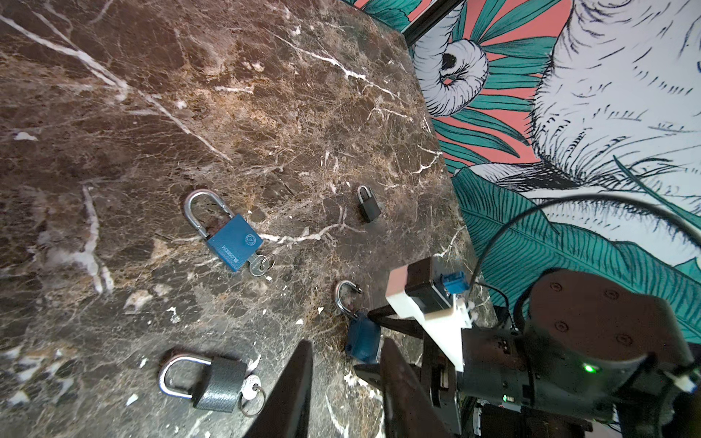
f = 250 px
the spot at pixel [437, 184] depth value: 55 centimeters
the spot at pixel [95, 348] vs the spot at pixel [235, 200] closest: The spot at pixel [95, 348]
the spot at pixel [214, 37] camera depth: 27 centimeters
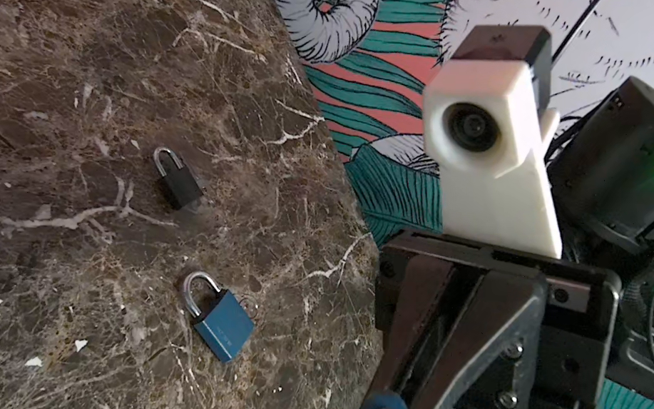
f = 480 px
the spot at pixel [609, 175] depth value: 22 centimeters
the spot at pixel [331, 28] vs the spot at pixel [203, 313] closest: The spot at pixel [203, 313]
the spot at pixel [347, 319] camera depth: 58 centimeters
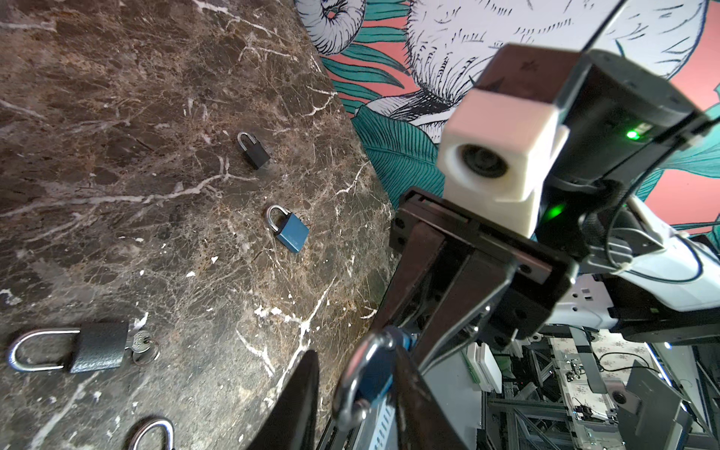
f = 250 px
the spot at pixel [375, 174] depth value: 66 centimeters
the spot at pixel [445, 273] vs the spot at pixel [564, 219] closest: The spot at pixel [445, 273]
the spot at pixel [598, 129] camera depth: 14 centimeters
